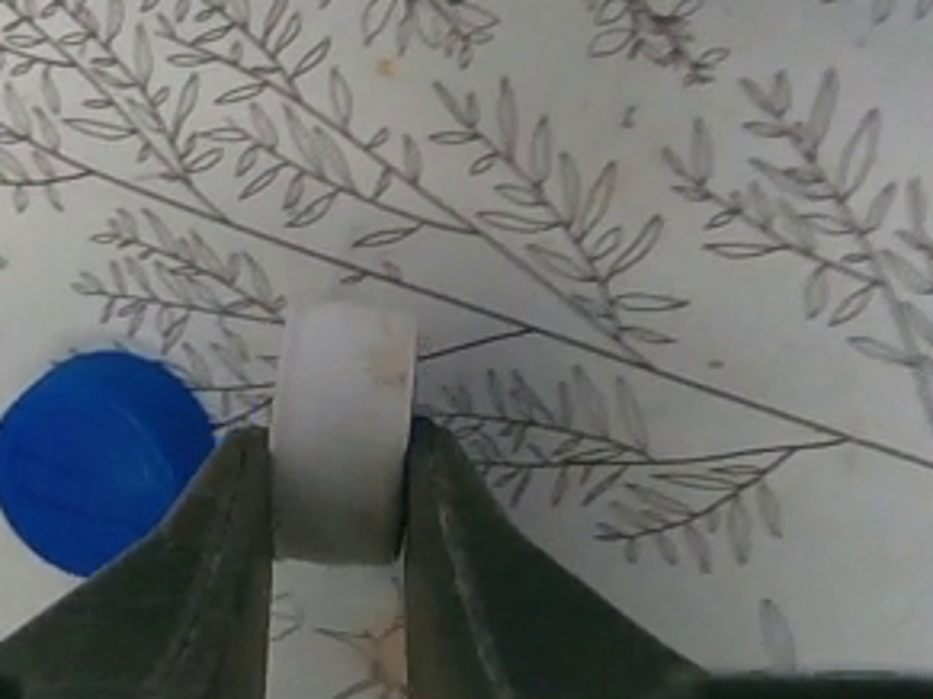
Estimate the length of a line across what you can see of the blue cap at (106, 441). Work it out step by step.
Real span ≈ 3.1 cm
Opposite edges: (16, 532), (172, 375)
Span in the image = sqrt((172 - 16)^2 + (532 - 375)^2) = 221 px
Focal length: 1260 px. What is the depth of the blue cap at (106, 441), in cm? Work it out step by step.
Distance = focal length * real span / span in the image = 1260 * 3.1 / 221 = 17.7 cm
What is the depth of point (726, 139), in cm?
14.5
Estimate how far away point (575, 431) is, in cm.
16.0
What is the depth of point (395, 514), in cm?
14.3
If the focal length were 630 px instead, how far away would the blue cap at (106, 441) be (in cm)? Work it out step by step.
Distance = focal length * real span / span in the image = 630 * 3.1 / 221 = 8.8 cm
